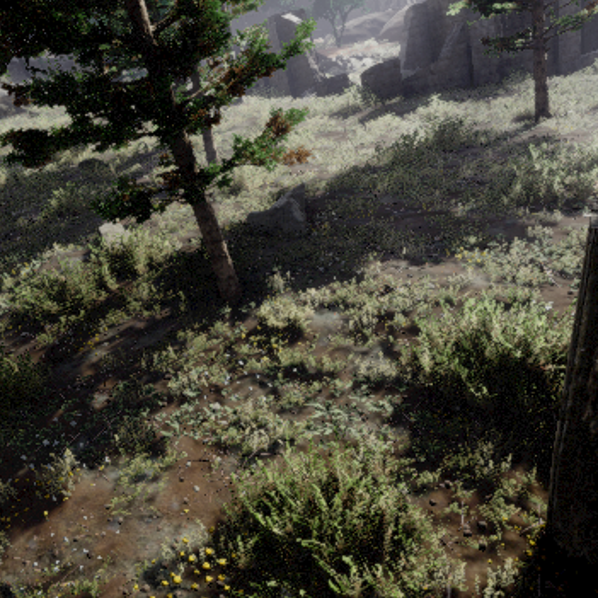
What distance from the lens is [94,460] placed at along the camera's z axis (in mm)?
5714

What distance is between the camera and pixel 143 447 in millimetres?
5765

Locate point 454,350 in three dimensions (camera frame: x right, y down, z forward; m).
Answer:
(1.81, 0.62, 6.66)

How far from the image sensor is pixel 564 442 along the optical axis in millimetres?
4022

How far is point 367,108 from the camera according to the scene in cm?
2332

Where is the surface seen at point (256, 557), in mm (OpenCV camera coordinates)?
(-375, 2237, 4598)

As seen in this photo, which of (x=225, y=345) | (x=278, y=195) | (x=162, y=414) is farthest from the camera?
(x=278, y=195)

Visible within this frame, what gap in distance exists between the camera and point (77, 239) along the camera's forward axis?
12207 millimetres

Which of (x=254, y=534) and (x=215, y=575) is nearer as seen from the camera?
(x=215, y=575)

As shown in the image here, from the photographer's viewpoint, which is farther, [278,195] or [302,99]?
[302,99]

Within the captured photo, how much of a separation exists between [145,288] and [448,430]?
19.0 feet

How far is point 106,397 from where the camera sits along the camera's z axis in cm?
678

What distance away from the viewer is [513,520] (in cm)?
482

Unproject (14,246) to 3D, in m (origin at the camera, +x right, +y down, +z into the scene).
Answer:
(-6.85, -1.26, 12.53)

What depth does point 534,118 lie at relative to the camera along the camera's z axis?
18.2 meters

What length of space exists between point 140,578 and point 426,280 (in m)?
5.83

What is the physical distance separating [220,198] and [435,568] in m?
11.8

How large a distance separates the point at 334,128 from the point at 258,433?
16941 mm

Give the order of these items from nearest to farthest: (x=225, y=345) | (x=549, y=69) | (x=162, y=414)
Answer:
(x=162, y=414), (x=225, y=345), (x=549, y=69)

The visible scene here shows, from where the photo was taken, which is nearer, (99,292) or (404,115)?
(99,292)

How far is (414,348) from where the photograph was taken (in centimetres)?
699

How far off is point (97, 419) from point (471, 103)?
20130mm

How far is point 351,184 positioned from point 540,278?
6809 mm
